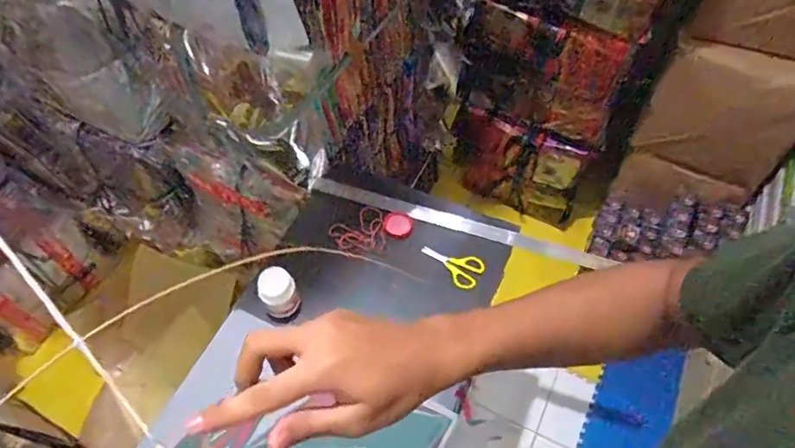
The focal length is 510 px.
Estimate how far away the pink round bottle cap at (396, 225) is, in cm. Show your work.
Opposite edges: (382, 225), (413, 225)
Actual span ≈ 5.7 cm
Span in the image = 413 − 382 = 31 px
Depth = focal length × actual span / span in the image = 510 × 5.7 / 31 = 93.8 cm
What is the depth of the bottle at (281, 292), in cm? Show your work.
Opposite edges: (278, 266), (278, 319)
Actual span ≈ 8.8 cm
Span in the image = 319 − 266 = 53 px
Depth = focal length × actual span / span in the image = 510 × 8.8 / 53 = 84.7 cm
